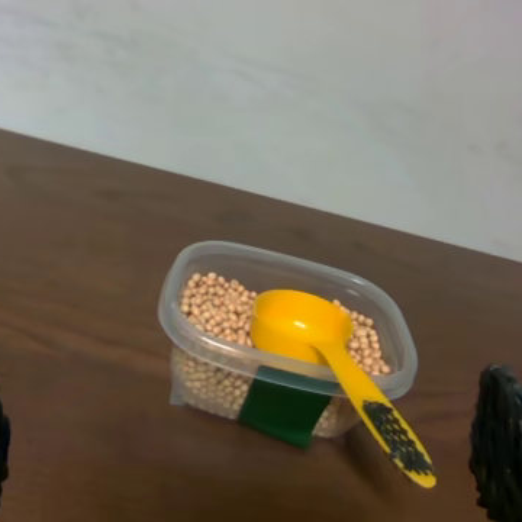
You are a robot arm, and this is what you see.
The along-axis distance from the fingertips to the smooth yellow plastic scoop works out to 178mm.
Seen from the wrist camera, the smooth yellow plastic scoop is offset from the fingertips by 43mm to the right.
